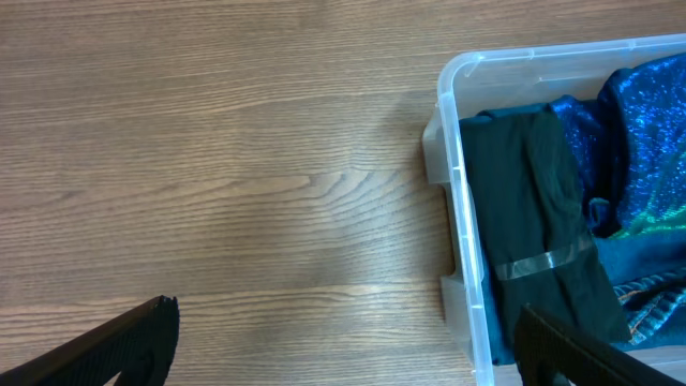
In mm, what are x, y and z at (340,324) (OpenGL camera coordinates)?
(-5, -141, -378)

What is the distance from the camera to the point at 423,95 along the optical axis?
0.403 meters

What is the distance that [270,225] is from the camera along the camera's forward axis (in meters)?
0.386

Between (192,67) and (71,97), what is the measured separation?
142 millimetres

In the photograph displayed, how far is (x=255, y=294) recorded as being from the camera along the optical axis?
14.91 inches

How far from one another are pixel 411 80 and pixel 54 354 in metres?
0.400

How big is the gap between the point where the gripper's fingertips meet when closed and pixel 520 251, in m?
0.231

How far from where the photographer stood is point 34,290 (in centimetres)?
37.5

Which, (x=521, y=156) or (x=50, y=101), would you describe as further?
(x=50, y=101)

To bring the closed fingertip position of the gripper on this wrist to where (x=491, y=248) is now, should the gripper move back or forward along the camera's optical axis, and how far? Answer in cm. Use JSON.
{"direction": "forward", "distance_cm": 19.0}

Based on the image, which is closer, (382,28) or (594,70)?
(594,70)

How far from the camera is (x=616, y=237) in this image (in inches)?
11.74

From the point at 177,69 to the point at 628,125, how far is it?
1.479 feet

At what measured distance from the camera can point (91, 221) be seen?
1.254ft

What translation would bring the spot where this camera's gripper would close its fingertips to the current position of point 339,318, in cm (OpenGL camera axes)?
(-0.5, -10.2, -28.3)

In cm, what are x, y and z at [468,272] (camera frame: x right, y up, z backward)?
(8.9, -5.7, -25.0)

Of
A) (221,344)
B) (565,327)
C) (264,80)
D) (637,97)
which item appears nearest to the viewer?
(565,327)

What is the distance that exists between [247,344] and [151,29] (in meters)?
0.377

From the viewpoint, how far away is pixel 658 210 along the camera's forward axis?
27.9 cm

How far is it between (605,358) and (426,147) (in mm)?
333

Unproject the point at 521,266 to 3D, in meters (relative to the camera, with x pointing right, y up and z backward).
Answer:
(0.141, -0.058, -0.277)

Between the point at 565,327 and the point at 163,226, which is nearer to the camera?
the point at 565,327

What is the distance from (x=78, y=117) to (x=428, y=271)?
43.2 centimetres

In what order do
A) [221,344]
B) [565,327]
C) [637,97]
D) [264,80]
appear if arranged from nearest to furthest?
[565,327] < [637,97] < [221,344] < [264,80]

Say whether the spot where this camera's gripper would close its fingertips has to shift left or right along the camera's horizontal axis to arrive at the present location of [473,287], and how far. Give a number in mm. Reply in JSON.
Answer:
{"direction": "right", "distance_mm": 93}

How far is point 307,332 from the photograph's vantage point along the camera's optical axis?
376 millimetres

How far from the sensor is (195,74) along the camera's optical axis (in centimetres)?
40.0
